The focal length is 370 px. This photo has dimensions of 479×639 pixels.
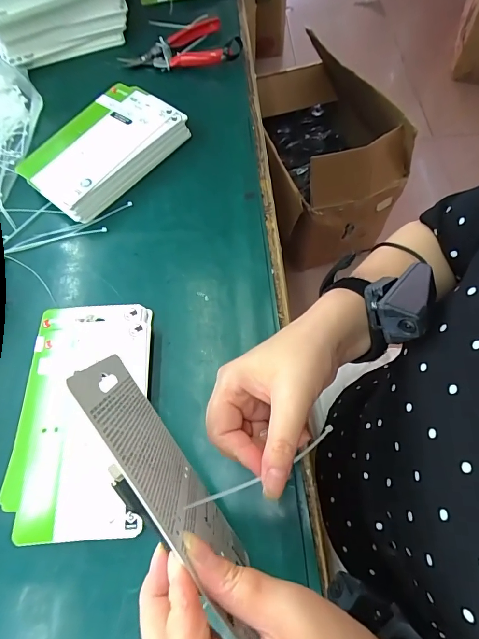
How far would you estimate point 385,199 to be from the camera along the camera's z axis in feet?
3.398

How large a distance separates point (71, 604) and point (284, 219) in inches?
39.56

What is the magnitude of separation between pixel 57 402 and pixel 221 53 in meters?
0.481

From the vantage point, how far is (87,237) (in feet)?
1.362

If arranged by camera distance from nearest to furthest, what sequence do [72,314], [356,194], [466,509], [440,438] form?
[466,509] < [440,438] < [72,314] < [356,194]

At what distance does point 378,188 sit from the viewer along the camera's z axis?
988mm

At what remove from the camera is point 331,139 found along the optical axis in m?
1.317

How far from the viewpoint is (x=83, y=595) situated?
0.283m

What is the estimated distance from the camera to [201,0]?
584mm

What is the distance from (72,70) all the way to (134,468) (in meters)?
0.604

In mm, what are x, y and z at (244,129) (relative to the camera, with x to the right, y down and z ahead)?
(6, -244, 471)

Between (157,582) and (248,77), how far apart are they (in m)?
0.573

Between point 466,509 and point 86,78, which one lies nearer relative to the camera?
point 466,509

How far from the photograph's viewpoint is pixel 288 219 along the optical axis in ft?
3.607

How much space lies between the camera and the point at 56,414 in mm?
327

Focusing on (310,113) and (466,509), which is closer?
(466,509)

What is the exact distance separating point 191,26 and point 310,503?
641 millimetres

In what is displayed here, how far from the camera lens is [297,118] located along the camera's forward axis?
126.7cm

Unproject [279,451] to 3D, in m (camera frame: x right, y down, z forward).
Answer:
(0.024, 0.078, 0.220)

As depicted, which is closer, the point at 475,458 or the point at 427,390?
the point at 475,458

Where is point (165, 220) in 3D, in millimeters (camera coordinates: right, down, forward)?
(-84, -113, 420)

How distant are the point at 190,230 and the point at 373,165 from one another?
2.345 feet

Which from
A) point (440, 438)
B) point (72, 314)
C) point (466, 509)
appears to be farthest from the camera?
point (72, 314)
